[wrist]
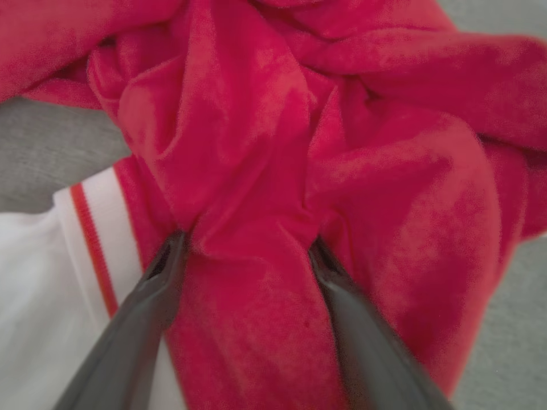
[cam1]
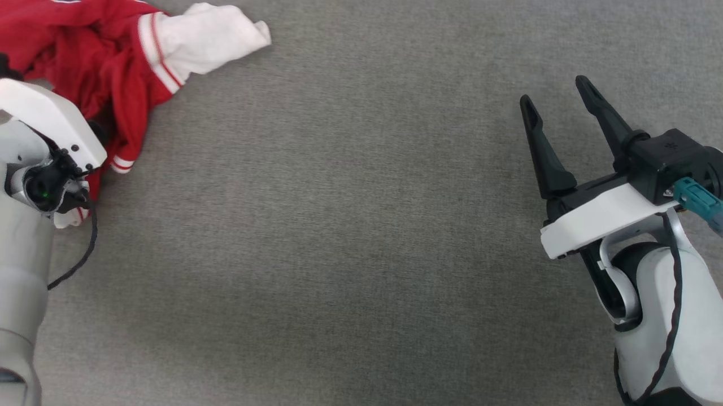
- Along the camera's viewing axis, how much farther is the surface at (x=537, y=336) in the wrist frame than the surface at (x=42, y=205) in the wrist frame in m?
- ~0.022 m
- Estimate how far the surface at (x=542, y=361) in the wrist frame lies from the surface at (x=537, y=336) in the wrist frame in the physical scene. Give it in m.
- ~0.011 m
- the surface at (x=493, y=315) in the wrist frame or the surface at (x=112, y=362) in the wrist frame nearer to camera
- the surface at (x=112, y=362) in the wrist frame
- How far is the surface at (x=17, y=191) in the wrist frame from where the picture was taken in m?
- ~0.104 m
